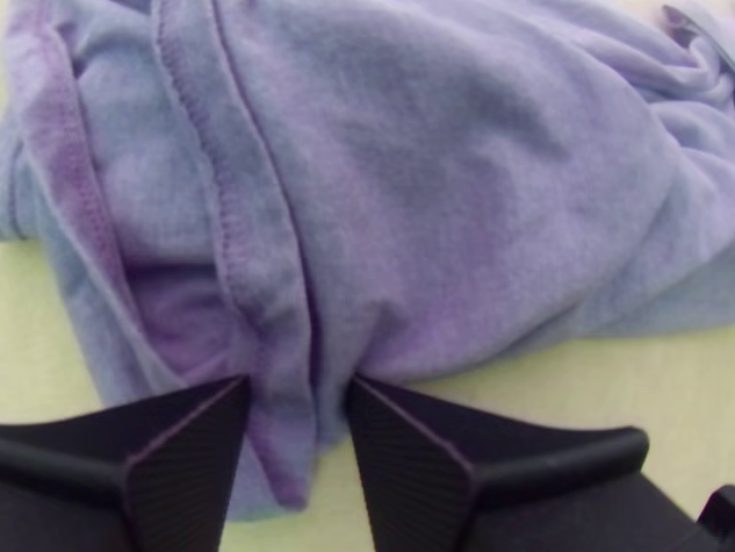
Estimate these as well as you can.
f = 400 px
the depth at the surface at [102, 300]? -> 3.7 inches
the depth at the surface at [540, 533]? -> 1.4 inches
the depth at the surface at [472, 399]? -> 5.1 inches
the depth at the surface at [207, 504]? -> 2.5 inches
the depth at the surface at [566, 99]? -> 4.0 inches
the depth at the surface at [253, 513]? -> 4.2 inches
